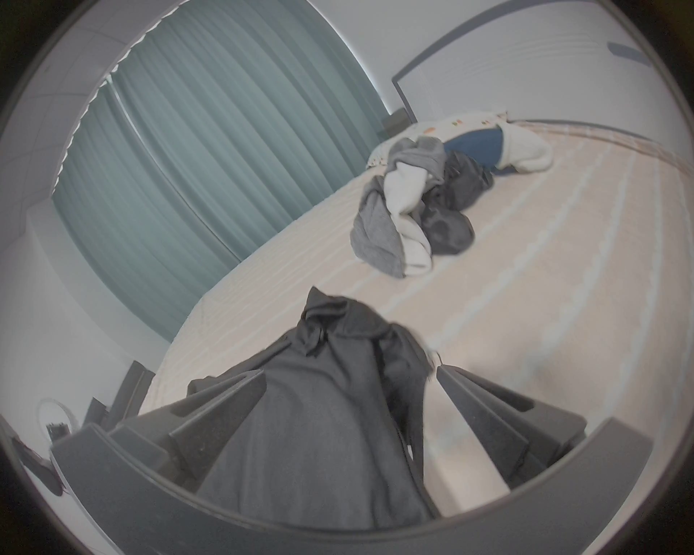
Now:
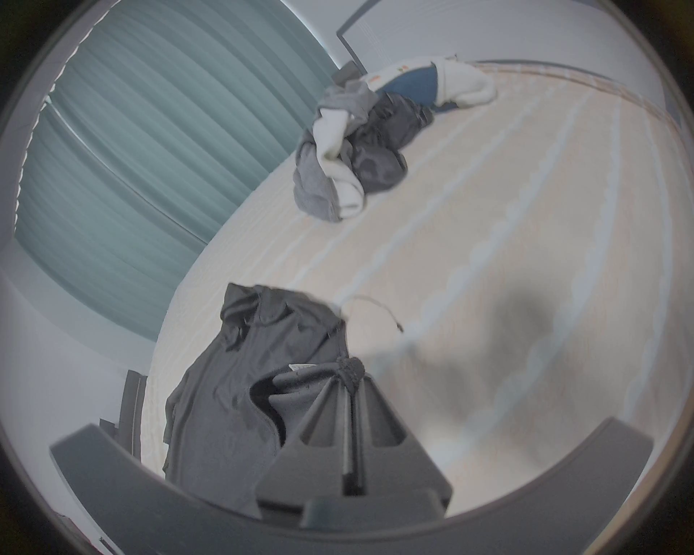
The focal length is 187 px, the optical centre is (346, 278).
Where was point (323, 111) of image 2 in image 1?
[400, 164]
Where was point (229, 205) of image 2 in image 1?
[268, 228]
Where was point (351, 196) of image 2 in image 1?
[420, 256]
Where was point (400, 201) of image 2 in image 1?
[470, 269]
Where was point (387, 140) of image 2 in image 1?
[452, 200]
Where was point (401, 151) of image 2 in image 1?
[465, 213]
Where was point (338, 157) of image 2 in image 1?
[409, 214]
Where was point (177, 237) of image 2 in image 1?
[212, 247]
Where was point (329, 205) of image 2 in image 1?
[396, 261]
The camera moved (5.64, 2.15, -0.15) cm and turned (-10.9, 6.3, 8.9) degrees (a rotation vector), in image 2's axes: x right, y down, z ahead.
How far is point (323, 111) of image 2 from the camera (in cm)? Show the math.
Match in image 1: (400, 164)
Lens distortion: too large to triangulate
Estimated depth ≈ 21.3 cm
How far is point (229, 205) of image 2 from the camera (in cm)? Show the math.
Match in image 1: (268, 228)
Lens distortion: too large to triangulate
Estimated depth ≈ 127.7 cm
